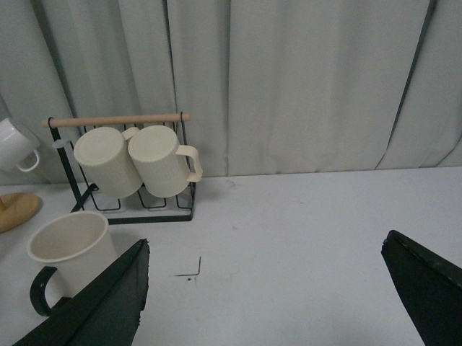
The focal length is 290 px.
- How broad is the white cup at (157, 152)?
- 88mm, roughly.
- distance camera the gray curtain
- Close to 510mm.
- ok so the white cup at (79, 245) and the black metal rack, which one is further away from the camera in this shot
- The black metal rack is more distant.
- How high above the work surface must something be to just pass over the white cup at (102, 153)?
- It reaches 172mm.
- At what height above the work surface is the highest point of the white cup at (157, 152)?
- Its top is 171mm up.
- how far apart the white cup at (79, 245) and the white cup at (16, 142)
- Roughly 219mm in a straight line.
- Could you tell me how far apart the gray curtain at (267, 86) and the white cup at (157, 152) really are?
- approx 231mm
